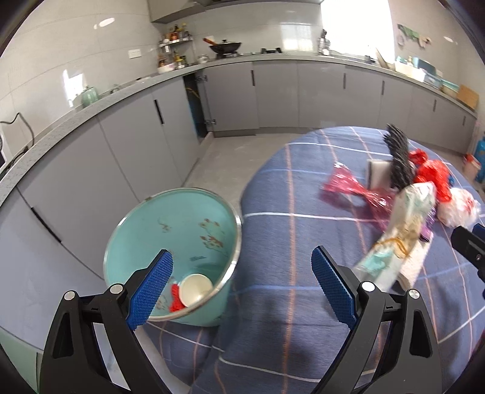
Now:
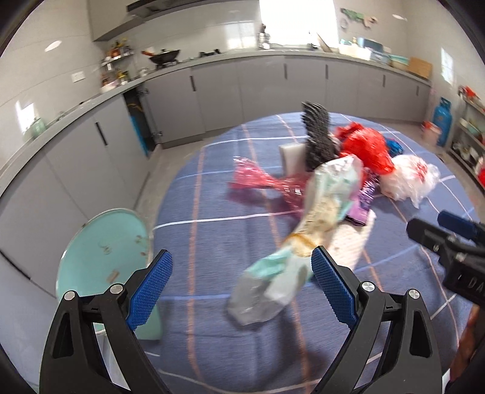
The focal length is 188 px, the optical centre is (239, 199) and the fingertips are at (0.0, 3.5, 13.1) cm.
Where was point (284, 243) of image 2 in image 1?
[382, 245]
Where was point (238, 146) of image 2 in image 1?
[321, 151]
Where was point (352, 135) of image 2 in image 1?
[426, 163]
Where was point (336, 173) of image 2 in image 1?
[421, 195]
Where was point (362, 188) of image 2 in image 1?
[429, 211]
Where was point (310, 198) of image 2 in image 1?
[398, 211]
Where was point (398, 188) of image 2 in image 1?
[451, 216]
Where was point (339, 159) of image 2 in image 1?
[423, 184]
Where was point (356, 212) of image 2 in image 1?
[423, 229]
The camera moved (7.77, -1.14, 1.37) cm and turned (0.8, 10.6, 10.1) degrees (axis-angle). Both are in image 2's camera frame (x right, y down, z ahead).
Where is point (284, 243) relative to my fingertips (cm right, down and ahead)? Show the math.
Match in image 1: (382, 245)
Lens distortion: too large to triangulate
Estimated depth ≈ 13.4 cm
Right of the camera ≈ 3.3 cm
Down from the camera ≈ 3.3 cm
Offset = (right, down, depth) - fingertips = (3.3, 3.3, 13.4) - (0.0, 3.5, 13.1) = (3.3, -0.2, 0.3) cm
Between the fingers? maybe
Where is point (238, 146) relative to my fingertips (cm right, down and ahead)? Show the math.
Match in image 1: (321, 151)
Lens distortion: too large to triangulate
Estimated depth ≈ 33.4 cm
Right of the camera ≈ -0.2 cm
Down from the camera ≈ -9.6 cm
Offset = (right, down, depth) - fingertips = (-0.2, -9.6, 33.4) - (0.0, 3.5, 13.1) = (-0.2, -13.1, 20.3) cm
Between the fingers? no
